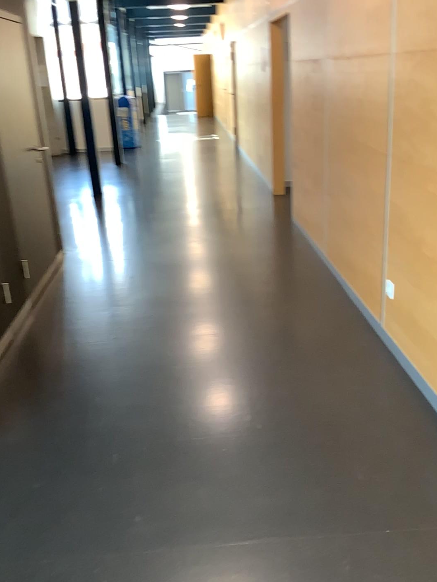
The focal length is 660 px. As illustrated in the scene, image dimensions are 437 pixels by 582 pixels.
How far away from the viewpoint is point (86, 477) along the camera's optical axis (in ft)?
8.67

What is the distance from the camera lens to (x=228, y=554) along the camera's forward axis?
7.10 ft

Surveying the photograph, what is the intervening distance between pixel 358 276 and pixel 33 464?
7.37 ft

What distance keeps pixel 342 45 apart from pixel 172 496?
9.37ft

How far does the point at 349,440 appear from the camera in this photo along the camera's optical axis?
2.79 meters

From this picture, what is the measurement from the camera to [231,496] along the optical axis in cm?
247

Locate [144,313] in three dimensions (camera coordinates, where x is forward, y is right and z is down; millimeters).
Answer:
(4405, -495, 155)

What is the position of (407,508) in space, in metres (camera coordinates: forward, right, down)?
(2.34, 0.68, 0.78)

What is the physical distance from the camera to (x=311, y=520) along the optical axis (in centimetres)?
231

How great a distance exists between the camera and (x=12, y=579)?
2.12 metres

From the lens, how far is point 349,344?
3752 mm

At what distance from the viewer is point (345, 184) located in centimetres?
415

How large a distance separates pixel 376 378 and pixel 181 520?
141 centimetres

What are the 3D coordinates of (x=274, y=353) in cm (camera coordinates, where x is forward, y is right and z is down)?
(368, 32, 36)

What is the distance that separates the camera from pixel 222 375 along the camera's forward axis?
3453 mm

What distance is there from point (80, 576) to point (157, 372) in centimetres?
151

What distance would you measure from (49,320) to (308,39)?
2.86m
